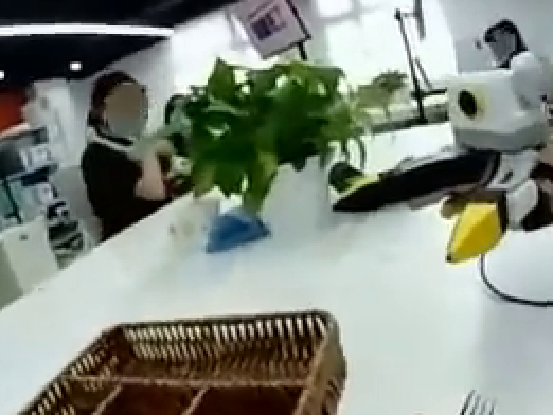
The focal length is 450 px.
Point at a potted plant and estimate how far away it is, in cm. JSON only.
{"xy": [263, 130], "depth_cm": 66.1}
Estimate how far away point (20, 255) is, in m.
2.564
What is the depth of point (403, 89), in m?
3.580
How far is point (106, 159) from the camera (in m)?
1.469
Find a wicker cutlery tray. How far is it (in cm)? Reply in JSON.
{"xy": [153, 394], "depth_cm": 34.3}
